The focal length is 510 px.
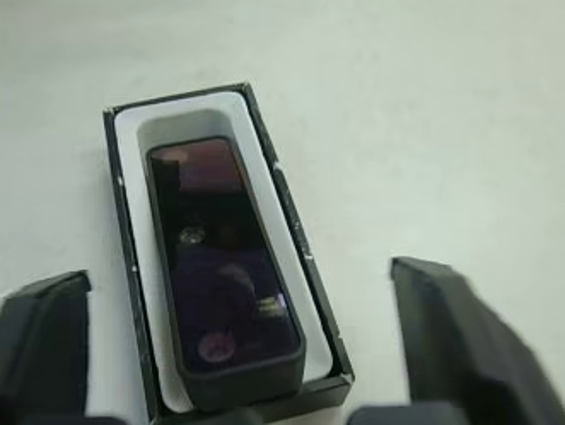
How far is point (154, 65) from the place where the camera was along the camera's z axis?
214mm

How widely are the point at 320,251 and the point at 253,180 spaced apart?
0.03 m

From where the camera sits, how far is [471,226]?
170mm

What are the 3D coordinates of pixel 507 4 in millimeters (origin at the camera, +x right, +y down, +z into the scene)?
(97, -89, 244)

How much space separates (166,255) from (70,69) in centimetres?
11.7

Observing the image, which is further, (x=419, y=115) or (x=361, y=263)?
(x=419, y=115)

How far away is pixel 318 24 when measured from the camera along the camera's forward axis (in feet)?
0.76

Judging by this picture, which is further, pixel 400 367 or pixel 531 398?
pixel 400 367

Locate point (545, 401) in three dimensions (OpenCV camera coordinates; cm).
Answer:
(3.8, 2.7, 7.2)

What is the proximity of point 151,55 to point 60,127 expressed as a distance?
50 millimetres

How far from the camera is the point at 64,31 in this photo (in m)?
0.23

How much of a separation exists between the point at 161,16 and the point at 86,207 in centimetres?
10.5

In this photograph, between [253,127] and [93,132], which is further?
[93,132]

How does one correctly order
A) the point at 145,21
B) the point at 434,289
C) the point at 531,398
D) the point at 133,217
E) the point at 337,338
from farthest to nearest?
1. the point at 145,21
2. the point at 133,217
3. the point at 337,338
4. the point at 434,289
5. the point at 531,398

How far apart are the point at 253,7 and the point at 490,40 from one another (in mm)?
100

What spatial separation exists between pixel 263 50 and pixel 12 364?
0.573 feet

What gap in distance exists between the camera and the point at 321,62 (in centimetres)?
21.8

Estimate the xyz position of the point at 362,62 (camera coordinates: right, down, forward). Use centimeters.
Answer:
(3.2, -5.9, 21.8)

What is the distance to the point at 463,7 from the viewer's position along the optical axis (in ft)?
0.79

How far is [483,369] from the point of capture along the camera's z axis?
0.08 meters

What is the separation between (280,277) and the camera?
0.13 metres

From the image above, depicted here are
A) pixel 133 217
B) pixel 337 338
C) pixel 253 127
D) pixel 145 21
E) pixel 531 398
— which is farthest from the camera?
pixel 145 21

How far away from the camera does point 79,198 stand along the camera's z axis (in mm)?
172
